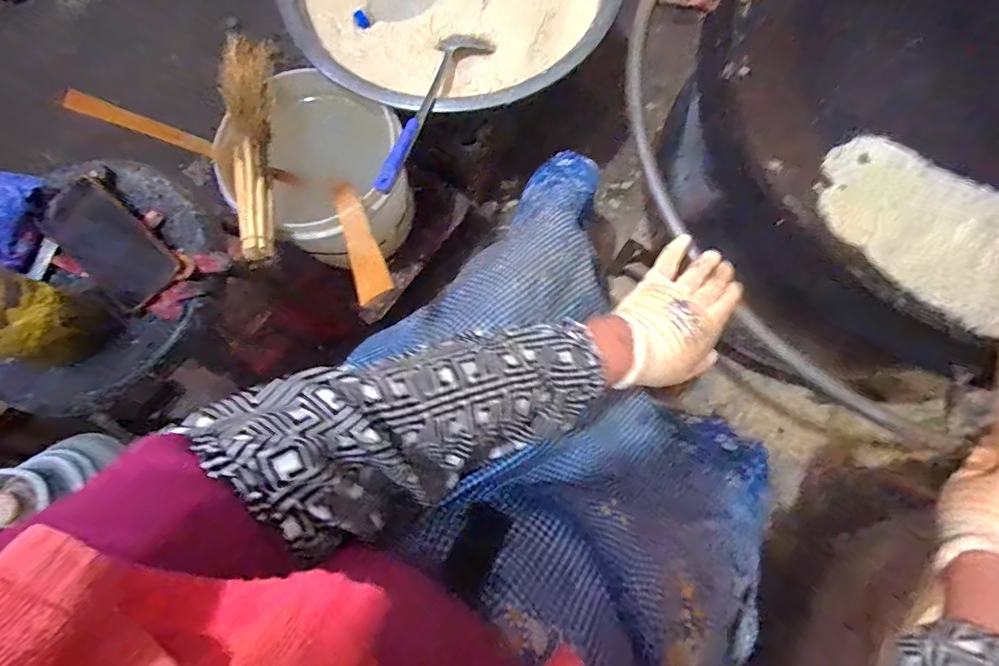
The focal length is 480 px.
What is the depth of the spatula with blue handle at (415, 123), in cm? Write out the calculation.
Opposite edges: (486, 39), (372, 191)
Actual size across the view ≈ 26.9 cm
Apparent size = √((486 − 372)² + (191 − 39)²) = 190 px
Depth = focal length × actual size ÷ apparent size = 480 × 26.9 ÷ 190 = 68.0 cm
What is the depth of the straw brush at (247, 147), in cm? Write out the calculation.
Opposite edges: (247, 36), (245, 260)
Actual size across the view ≈ 30.7 cm
Apparent size = √((247 − 245)² + (260 − 36)²) = 224 px
Depth = focal length × actual size ÷ apparent size = 480 × 30.7 ÷ 224 = 65.8 cm
